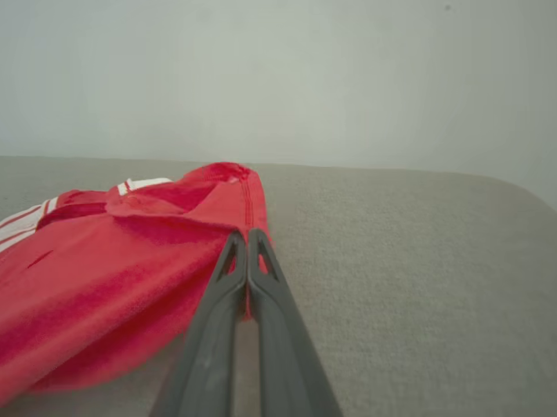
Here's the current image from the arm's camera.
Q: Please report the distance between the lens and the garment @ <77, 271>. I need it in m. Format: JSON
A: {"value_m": 0.175}
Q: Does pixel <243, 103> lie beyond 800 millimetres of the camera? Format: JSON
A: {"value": false}
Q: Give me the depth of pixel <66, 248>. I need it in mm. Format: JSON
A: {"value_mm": 195}
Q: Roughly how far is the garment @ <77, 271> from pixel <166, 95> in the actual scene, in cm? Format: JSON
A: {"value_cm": 45.0}
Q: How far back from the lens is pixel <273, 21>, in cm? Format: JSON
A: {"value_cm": 46.9}
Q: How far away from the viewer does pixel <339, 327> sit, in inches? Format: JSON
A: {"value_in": 7.4}
